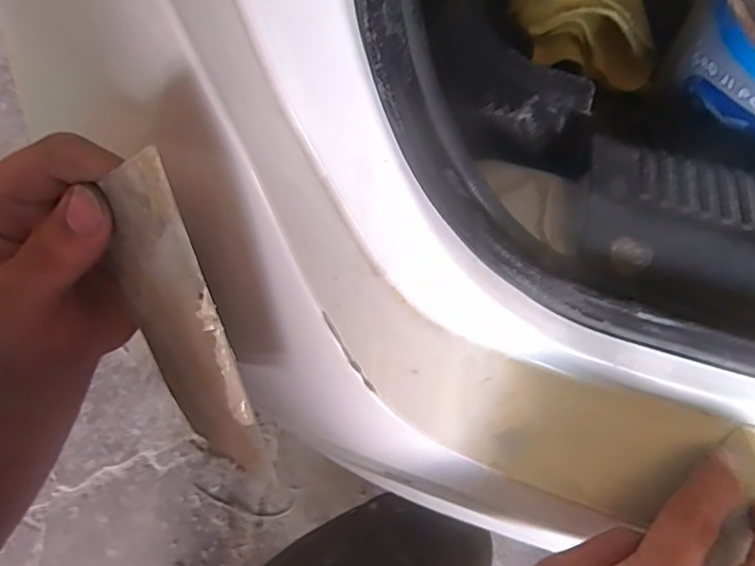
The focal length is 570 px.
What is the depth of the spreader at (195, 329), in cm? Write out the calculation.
Edges: (129, 158), (245, 469)
Real size ~ 13.0 cm
Size in the image = sqrt((245 - 129)**2 + (469 - 158)**2) = 332 px
Distance from the camera = focal length * real size / size in the image = 570 * 13.0 / 332 = 22.3 cm
